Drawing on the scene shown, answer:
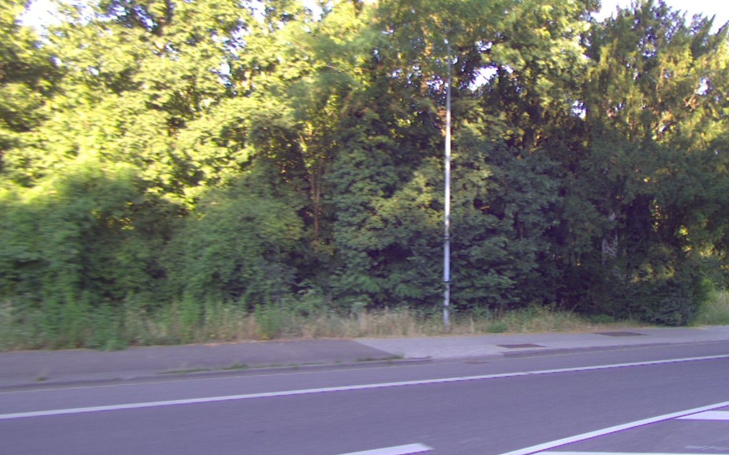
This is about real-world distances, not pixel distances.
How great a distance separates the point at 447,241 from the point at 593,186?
535cm

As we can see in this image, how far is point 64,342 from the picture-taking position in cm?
1188

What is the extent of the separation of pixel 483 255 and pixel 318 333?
5828 mm

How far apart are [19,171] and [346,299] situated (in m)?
10.4

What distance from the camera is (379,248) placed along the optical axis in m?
18.0

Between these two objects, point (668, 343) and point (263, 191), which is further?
point (263, 191)

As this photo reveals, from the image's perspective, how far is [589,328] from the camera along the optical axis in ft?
56.8

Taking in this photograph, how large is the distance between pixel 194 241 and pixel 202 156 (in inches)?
161

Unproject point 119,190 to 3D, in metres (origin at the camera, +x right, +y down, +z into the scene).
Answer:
(-5.93, -0.83, 14.24)

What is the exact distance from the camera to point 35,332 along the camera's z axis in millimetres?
11755

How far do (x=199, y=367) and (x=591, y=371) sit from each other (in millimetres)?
6886

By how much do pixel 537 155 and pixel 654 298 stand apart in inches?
265

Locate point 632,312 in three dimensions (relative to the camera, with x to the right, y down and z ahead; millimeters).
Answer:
(9984, 3045, 20413)

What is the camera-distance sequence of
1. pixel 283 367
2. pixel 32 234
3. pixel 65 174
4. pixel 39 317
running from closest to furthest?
pixel 283 367 → pixel 39 317 → pixel 32 234 → pixel 65 174

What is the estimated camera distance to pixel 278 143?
73.7 ft

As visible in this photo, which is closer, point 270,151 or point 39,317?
point 39,317

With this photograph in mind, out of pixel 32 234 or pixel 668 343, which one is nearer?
pixel 32 234

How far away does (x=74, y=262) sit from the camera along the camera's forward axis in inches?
517

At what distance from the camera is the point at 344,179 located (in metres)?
17.0

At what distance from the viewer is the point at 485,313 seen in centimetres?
1703

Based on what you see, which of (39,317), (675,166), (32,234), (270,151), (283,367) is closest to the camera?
(283,367)

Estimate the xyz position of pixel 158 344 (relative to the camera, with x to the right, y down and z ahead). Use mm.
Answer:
(-4375, 2413, 12157)

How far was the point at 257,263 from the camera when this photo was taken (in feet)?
50.2
